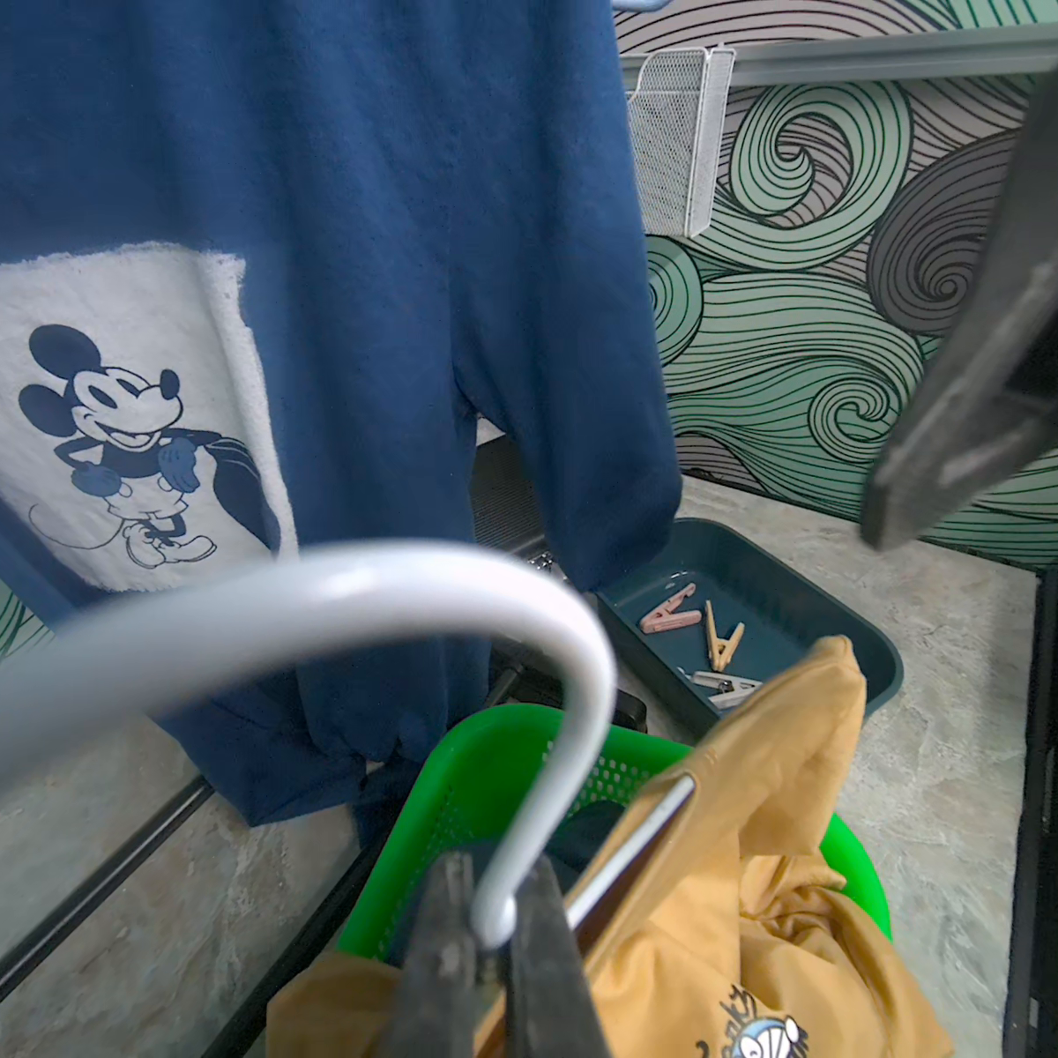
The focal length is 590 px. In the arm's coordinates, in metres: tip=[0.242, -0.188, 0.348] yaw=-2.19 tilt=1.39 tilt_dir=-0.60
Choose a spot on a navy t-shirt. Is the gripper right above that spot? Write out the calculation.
Navy t-shirt: at (379, 228)
Going straight down, the gripper lands: below the picture
Gap right in the picture ≈ -0.034 m
Gap up in the picture ≈ 0.209 m
Picture right, in the arm's axes = (cos(yaw), sin(yaw)) = (cos(-2.19), sin(-2.19)) = (-0.580, -0.814)
Picture up, in the arm's axes = (-sin(yaw), cos(yaw)) = (0.814, -0.580)
Move = gap right × picture right + gap up × picture up = -0.034 × (-0.580, -0.814) + 0.209 × (0.814, -0.580) = (0.190, -0.094) m
New position = tip + move = (0.242, -0.188) + (0.190, -0.094) = (0.432, -0.282) m
Distance to move = √(0.190² + (-0.094)²) = 0.212 m
Lined up (within 0.02 m)? 0.212 ≥ 0.02, so no
